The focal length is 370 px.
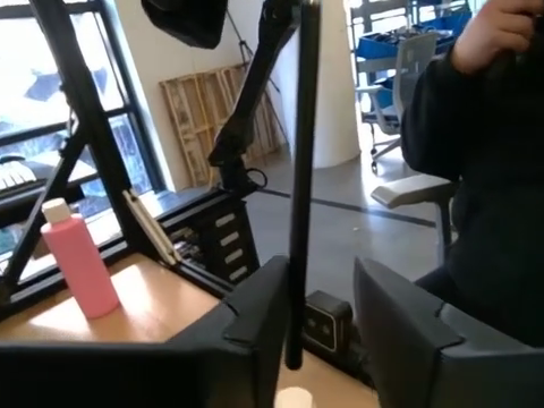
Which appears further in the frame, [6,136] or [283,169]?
[283,169]

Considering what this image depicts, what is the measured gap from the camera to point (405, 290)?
7.8cm

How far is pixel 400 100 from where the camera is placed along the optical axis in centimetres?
295.7

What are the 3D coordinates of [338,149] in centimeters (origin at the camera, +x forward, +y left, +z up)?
(352.8, -64.3, 53.0)

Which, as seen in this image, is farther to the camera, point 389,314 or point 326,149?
point 326,149

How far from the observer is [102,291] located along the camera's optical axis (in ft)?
1.643

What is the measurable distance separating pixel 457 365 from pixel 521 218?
559 mm

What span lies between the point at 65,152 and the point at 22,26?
308.1 centimetres

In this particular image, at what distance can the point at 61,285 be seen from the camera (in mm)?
590

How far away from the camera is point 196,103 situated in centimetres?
354.8

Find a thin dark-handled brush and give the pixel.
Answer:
(303,170)

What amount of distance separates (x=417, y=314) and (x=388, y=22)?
4090 millimetres

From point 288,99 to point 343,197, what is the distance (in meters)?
1.284

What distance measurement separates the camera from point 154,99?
3.344 metres

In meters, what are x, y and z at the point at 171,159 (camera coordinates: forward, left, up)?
(3.518, 0.947, 0.424)

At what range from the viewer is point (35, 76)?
2983 mm

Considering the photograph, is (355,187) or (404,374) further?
(355,187)

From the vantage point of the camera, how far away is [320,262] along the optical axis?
2053mm
